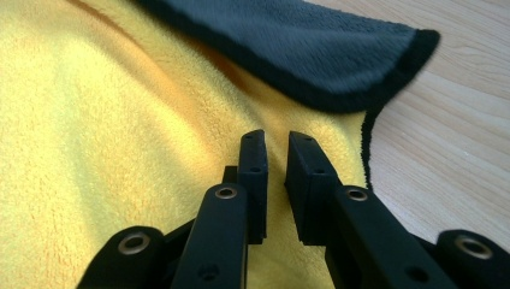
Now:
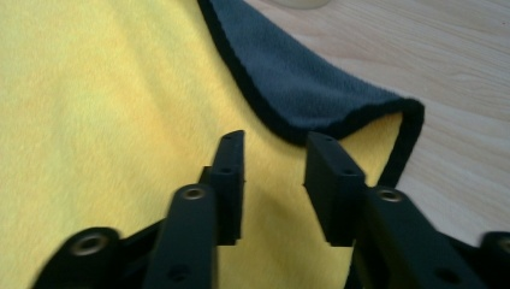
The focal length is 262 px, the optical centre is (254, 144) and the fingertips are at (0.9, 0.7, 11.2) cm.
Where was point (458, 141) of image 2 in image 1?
[457, 118]
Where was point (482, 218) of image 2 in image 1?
[476, 202]
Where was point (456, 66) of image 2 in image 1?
[461, 39]
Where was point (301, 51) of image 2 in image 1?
[294, 5]
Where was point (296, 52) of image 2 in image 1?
[290, 8]
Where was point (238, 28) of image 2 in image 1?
out of view
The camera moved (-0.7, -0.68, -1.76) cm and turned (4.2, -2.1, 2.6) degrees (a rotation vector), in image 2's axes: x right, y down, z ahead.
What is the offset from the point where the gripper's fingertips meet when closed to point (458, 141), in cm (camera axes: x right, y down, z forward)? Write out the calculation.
In image 1: (457, 118)
Lens distortion: small
With the camera's turn undone = (457, 118) rotated by (-4.2, 2.1, -2.6) degrees = (471, 127)
Parallax in y = 127 - 141 = -14 px
Pixels from centre = 127 - 144 = -17 px
Depth = (focal length * move down - pixels from centre * move ahead) / parallax = (262 * (-0.68) - (-17) * (-1.76)) / (-14) = (-178.16 - 29.92) / (-14) = -208.08 / (-14) = 14.9 cm
Right of the camera = (x - centre x) * depth / focal length = (458 - 254) * 14.9 / 262 = 11.6 cm
Down from the camera = (y - centre y) * depth / focal length = (141 - 144) * 14.9 / 262 = -0.2 cm
From the fingertips = (right, down, depth) - fingertips = (11.6, -0.2, 14.9) - (0.9, 0.7, 11.2) = (10.7, -0.9, 3.7) cm
Would the fingertips close on that exact spot? no
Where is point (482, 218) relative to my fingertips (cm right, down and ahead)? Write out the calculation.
In image 1: (476, 202)
Lens distortion: small
With the camera's turn undone = (476, 202) rotated by (-4.2, 2.1, -2.6) degrees = (500, 214)
Parallax in x = 500 - 482 = 18 px
Pixels from centre = 500 - 254 = 246 px
Depth = (focal length * move right - pixels from centre * move ahead) / parallax = (262 * (-0.7) - 246 * (-1.76)) / 18 = (-183.4 - (-432.96)) / 18 = 249.56 / 18 = 13.9 cm
Right of the camera = (x - centre x) * depth / focal length = (482 - 254) * 13.9 / 262 = 12.1 cm
Down from the camera = (y - centre y) * depth / focal length = (218 - 144) * 13.9 / 262 = 3.9 cm
From the fingertips = (right, down, depth) - fingertips = (12.1, 3.9, 13.9) - (0.9, 0.7, 11.2) = (11.2, 3.2, 2.7) cm
Would the fingertips close on that exact spot? no
